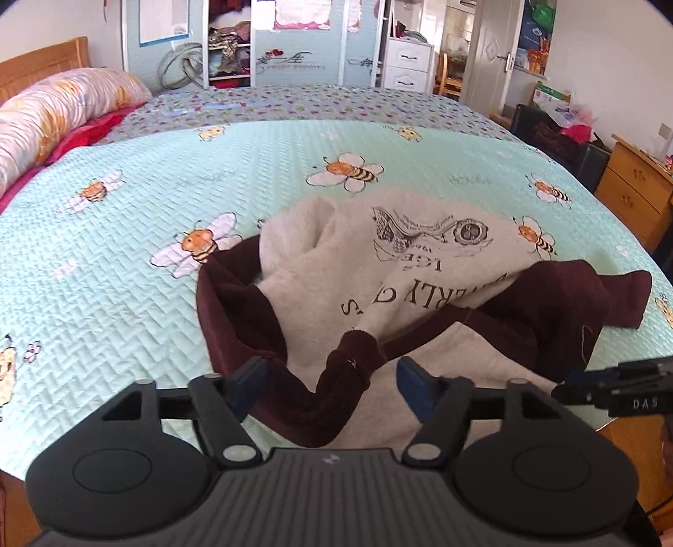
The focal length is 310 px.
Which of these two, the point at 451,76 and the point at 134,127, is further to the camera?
the point at 451,76

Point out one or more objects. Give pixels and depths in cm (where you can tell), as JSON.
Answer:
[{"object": "wardrobe", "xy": [269, 38], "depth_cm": 176.7}, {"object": "mint bee-print bedspread", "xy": [125, 261], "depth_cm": 38.9}, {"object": "grey sweatshirt", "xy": [420, 269], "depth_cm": 28.5}, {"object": "wooden dresser", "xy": [634, 189]}, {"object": "maroon cuff", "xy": [348, 370], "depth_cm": 18.2}, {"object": "floral pillow", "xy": [50, 113]}]

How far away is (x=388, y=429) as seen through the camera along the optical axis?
0.222m

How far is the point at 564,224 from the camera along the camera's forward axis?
566mm

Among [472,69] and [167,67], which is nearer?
[167,67]

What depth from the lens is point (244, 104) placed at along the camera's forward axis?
102.1 centimetres

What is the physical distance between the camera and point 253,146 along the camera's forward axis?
27.39 inches

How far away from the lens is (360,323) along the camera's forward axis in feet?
0.866

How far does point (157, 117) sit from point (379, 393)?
1.286 m

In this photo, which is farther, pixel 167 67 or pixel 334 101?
pixel 167 67

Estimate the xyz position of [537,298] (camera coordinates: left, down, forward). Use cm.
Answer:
(-22.7, 1.3, 29.1)

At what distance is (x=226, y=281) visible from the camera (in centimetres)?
29.9

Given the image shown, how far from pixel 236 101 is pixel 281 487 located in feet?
4.398

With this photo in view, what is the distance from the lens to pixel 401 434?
0.219 meters

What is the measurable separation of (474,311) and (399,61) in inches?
99.46

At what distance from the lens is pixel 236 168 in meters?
0.604

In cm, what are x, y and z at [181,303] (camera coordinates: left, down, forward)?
(17.8, 2.0, 34.3)

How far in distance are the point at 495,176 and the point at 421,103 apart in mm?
813
